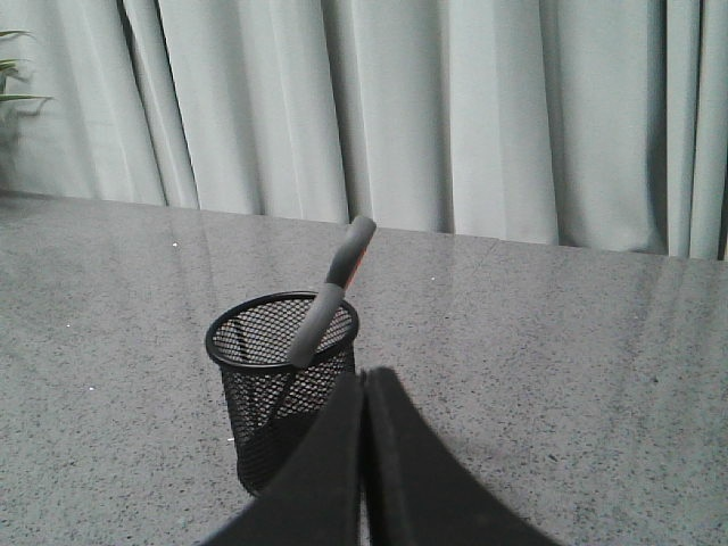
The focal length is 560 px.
Q1. Work out how far pixel <101, 386> is from pixel <431, 488>.
a) 23 cm
b) 12 cm
c) 6 cm
d) 44 cm
A1. d)

Q2. Work out how far pixel <565, 192> is from pixel <415, 381>.
a) 64 cm
b) 189 cm
c) 37 cm
d) 110 cm
A2. c)

Q3. Work out how far pixel <554, 347> is from pixel <494, 454>.
a) 3 cm
b) 6 cm
c) 14 cm
A3. c)

Q4. Of pixel <535, 167> and pixel <494, 454>, which one is farther from the camera?
a) pixel <535, 167>
b) pixel <494, 454>
A4. a)

Q5. Is the gap between the camera and pixel <415, 381> smaller than 70 cm?
a) Yes
b) No
A5. a)

Q6. Which is the far one, pixel <554, 347> or pixel <431, 488>?
a) pixel <554, 347>
b) pixel <431, 488>
A6. a)

Q7. Which is nearer in depth, pixel <565, 192> or pixel <101, 386>?
a) pixel <101, 386>
b) pixel <565, 192>
A7. a)

